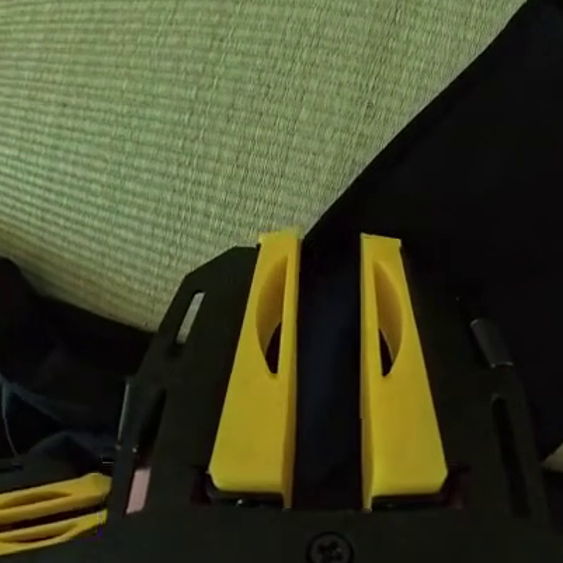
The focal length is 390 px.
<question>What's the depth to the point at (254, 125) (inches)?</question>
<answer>5.7 inches</answer>
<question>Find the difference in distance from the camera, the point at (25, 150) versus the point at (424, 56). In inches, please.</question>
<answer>2.3 inches</answer>
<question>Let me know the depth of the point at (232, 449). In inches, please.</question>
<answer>2.6 inches</answer>
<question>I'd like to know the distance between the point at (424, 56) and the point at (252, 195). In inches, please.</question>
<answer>3.3 inches</answer>
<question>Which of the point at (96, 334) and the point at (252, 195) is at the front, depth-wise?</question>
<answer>the point at (252, 195)</answer>
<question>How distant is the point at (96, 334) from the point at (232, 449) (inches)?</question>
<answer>5.4 inches</answer>
